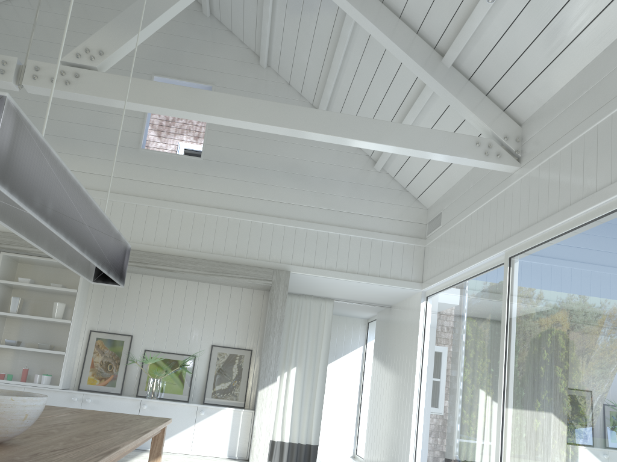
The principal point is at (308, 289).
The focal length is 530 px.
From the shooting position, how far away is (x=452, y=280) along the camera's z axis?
5742 mm

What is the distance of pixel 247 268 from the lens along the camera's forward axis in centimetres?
622

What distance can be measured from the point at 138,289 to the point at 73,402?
1.48 metres

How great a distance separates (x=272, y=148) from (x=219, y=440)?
355cm

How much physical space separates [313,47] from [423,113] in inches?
58.6

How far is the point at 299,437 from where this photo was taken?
24.2 ft

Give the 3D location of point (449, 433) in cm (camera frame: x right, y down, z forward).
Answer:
(141, 145, 532)

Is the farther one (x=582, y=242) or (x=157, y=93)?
(x=157, y=93)

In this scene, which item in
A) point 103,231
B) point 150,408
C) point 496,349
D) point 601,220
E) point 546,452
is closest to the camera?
point 103,231

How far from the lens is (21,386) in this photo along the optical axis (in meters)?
5.82

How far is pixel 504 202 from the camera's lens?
4.63 metres

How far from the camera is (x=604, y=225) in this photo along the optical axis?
10.8 feet

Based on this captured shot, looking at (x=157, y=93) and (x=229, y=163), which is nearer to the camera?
(x=157, y=93)

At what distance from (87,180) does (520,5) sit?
485cm

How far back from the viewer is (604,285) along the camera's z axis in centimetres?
321

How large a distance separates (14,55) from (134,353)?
152 inches

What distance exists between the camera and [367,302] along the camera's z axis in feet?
25.5

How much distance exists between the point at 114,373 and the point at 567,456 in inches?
190

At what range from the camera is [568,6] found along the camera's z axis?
3424 millimetres

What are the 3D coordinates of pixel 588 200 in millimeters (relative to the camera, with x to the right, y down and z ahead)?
(1803, -574, 3415)

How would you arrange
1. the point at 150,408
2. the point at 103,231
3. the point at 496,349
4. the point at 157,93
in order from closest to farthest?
the point at 103,231 < the point at 157,93 < the point at 496,349 < the point at 150,408

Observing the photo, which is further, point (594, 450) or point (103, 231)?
point (594, 450)

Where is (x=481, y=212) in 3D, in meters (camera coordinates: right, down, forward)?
(1.66, -0.74, 5.08)
